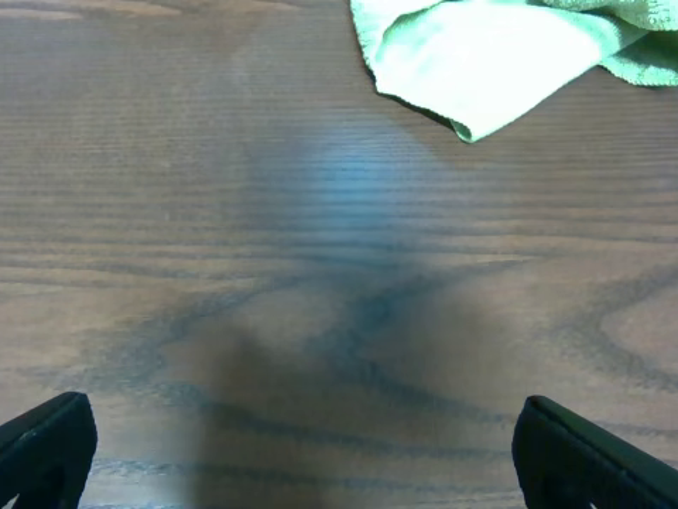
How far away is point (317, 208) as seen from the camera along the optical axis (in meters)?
0.23

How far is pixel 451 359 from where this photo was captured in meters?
0.20

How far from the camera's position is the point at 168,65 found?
26.1 centimetres

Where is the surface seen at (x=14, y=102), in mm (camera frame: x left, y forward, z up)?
(183, 242, 86)

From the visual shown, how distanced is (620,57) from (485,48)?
0.08m

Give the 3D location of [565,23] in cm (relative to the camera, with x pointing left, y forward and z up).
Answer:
(-13.7, 29.0, 14.1)

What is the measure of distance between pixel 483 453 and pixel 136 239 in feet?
0.59

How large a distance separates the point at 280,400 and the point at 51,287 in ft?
0.39

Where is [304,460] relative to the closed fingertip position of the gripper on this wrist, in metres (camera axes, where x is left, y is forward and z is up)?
(0.005, 0.086, -0.048)

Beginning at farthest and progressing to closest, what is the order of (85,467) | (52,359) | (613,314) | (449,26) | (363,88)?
(449,26), (363,88), (613,314), (52,359), (85,467)

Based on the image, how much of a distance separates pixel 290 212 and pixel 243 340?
0.07 meters

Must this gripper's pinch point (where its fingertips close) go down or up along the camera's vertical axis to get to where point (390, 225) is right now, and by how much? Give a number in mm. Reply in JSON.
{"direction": "up", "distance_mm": 48}

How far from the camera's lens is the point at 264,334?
20.0 cm

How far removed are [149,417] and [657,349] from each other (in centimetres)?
22.2

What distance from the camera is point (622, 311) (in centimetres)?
21.9

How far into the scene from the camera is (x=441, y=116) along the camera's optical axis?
0.26 m

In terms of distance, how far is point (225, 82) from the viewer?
0.847 feet

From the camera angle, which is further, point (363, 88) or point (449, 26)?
point (449, 26)

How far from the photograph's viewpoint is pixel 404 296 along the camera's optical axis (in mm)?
213

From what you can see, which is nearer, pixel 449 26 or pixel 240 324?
pixel 240 324

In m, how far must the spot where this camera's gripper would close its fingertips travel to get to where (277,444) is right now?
0.10

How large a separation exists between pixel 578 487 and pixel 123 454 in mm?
164

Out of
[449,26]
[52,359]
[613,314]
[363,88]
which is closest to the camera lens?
[52,359]

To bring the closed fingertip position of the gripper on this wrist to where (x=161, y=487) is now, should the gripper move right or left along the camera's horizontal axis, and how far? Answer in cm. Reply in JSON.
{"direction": "left", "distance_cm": 6.0}

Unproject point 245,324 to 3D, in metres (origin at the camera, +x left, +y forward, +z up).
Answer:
(0.042, 0.201, -0.031)

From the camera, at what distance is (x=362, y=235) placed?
0.737 feet

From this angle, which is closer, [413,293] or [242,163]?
[413,293]
